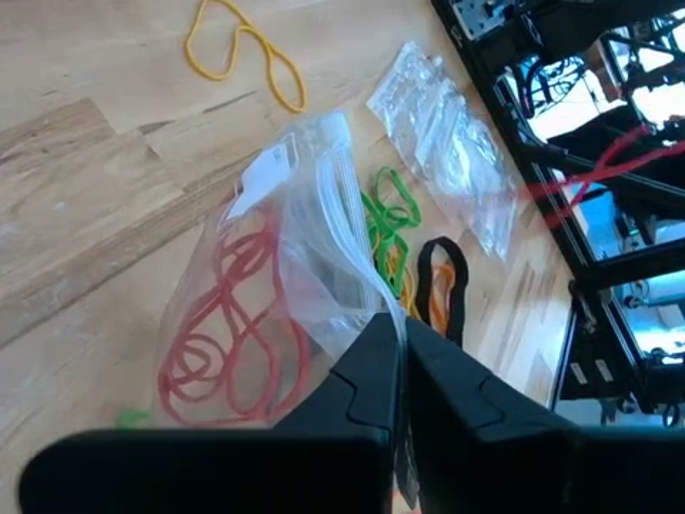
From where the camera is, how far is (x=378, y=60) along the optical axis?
18.40 inches

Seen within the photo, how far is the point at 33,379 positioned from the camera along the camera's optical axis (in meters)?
0.196

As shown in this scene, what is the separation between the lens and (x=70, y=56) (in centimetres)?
24.6

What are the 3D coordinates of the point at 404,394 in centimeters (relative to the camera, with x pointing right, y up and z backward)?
(1.2, -2.6, -8.7)

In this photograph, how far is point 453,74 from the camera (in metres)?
0.588

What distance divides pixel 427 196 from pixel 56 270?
1.091 feet

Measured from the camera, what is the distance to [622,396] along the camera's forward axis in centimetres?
75.7

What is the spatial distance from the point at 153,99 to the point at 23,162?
0.274ft

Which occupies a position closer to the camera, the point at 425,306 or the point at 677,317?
the point at 425,306

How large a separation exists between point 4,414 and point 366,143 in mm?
319

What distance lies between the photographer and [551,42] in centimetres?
56.5

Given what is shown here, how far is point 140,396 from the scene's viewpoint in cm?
22.3

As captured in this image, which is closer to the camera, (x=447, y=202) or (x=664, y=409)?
(x=447, y=202)

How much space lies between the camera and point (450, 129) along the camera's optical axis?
20.94 inches

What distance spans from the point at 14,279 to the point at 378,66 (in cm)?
37.6

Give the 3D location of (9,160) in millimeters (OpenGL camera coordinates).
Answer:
(-151, 44, -213)

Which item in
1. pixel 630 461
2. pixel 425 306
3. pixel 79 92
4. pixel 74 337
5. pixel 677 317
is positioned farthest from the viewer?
pixel 677 317
